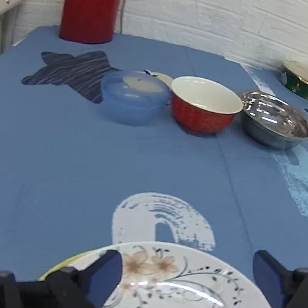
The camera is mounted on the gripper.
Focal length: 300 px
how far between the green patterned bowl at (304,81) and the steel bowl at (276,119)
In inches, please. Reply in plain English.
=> The distance is about 11.0 inches.
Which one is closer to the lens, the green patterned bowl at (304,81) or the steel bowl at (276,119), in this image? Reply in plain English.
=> That's the steel bowl.
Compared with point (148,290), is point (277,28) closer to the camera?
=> no
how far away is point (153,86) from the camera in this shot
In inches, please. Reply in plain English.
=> I'd estimate 17.1 inches.
